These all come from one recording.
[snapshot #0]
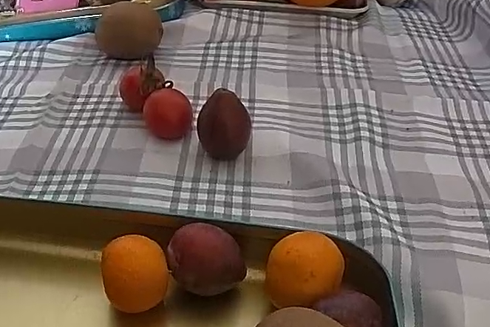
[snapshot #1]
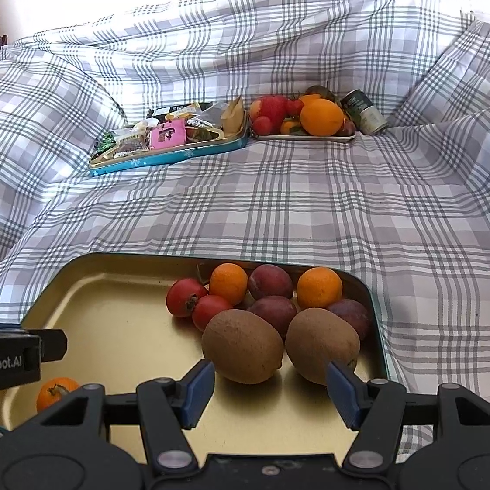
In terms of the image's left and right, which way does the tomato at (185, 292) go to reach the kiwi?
right
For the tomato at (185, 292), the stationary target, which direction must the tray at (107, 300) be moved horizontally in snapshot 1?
right
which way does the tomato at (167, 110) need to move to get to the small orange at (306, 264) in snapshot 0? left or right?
right
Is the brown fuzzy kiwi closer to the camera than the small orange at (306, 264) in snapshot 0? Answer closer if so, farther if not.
farther
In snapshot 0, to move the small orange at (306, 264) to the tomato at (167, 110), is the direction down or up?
up
